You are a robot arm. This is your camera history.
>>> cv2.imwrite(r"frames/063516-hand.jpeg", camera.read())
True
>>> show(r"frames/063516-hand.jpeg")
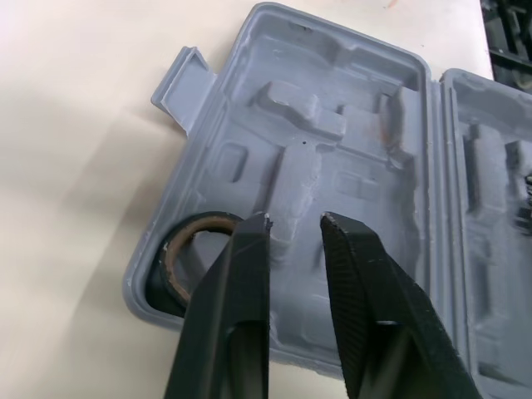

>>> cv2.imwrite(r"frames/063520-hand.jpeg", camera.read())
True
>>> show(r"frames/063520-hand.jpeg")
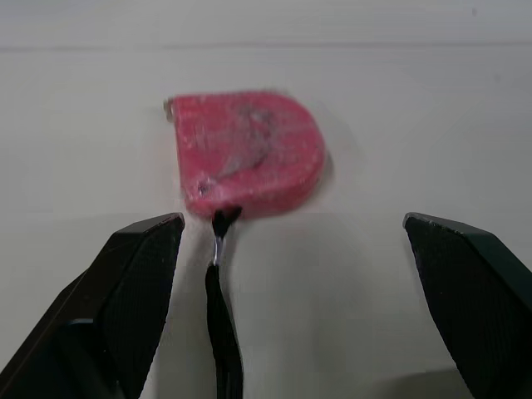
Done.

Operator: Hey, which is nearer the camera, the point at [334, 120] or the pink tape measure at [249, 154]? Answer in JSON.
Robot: {"estimate": "pink tape measure at [249, 154]"}
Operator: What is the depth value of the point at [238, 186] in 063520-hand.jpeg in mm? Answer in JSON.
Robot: {"estimate_mm": 112}
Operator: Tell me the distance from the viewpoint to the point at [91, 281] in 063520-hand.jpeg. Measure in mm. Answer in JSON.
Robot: {"estimate_mm": 62}
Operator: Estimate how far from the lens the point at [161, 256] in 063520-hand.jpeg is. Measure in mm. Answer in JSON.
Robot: {"estimate_mm": 83}
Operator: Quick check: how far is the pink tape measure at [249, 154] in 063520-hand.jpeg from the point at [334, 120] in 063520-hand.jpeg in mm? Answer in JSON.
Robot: {"estimate_mm": 56}
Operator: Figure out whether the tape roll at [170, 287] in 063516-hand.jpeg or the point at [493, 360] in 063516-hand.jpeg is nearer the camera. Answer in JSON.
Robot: {"estimate": "tape roll at [170, 287] in 063516-hand.jpeg"}
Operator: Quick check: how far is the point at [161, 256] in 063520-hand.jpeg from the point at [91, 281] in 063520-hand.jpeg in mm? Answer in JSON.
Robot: {"estimate_mm": 22}
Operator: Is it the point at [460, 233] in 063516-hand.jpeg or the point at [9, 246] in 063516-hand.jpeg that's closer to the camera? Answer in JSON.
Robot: {"estimate": "point at [9, 246] in 063516-hand.jpeg"}
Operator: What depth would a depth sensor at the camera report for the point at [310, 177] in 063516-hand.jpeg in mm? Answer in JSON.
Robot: {"estimate_mm": 156}
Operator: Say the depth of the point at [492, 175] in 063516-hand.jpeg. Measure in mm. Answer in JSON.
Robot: {"estimate_mm": 184}
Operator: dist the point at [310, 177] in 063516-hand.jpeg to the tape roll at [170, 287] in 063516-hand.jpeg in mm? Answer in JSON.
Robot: {"estimate_mm": 79}
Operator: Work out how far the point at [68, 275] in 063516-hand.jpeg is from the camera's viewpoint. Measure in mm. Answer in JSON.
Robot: {"estimate_mm": 124}
